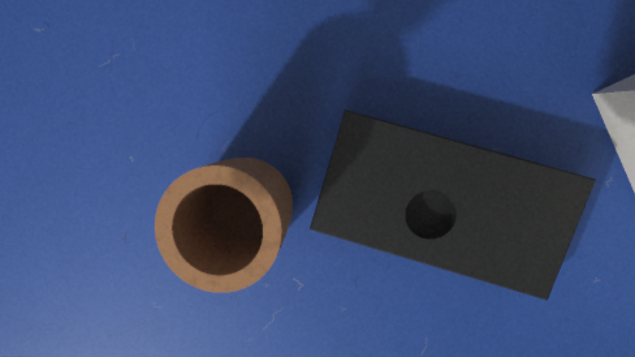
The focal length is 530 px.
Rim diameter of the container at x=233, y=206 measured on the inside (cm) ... 2.2
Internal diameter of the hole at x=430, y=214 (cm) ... 1.4
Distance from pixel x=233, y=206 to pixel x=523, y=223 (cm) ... 8.2
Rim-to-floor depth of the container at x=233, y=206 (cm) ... 3.5
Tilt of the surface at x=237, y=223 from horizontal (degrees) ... 0
